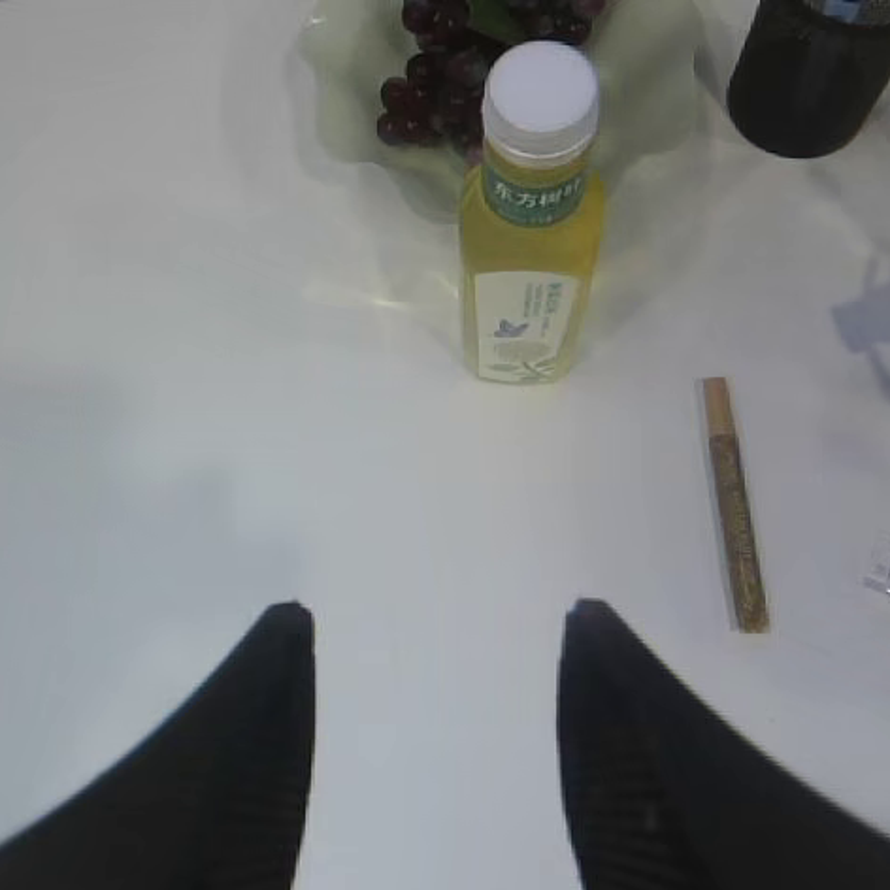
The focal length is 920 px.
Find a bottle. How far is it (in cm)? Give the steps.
Pixel: (534, 198)
Edges: (461, 212), (604, 212)
Apparent span = 604 - 461 = 143 px
True span ≈ 5.8 cm
Depth = focal length × true span / apparent span = 920 × 5.8 / 143 = 37.3 cm
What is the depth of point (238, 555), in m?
0.474
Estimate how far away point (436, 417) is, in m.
0.493
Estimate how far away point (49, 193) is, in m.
0.557
